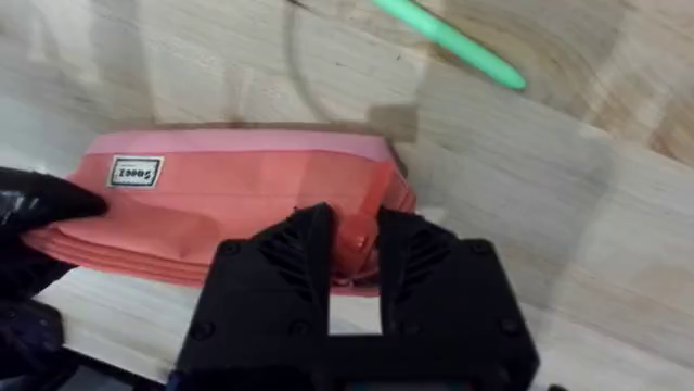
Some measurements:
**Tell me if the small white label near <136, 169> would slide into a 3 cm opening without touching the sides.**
Yes

